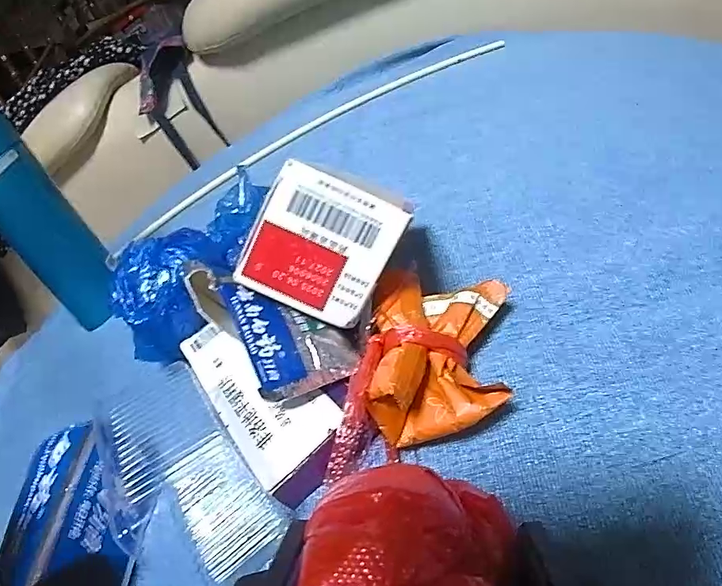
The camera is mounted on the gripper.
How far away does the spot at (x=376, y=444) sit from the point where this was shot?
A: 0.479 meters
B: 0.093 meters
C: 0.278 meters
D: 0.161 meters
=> D: 0.161 meters
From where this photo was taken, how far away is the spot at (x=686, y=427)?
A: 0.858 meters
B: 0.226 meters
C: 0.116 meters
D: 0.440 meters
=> C: 0.116 meters
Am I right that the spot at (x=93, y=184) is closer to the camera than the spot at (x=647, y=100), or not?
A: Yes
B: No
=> B: No
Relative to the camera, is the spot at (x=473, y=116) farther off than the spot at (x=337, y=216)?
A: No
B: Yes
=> B: Yes
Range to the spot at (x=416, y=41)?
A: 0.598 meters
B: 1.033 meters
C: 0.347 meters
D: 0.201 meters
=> A: 0.598 meters
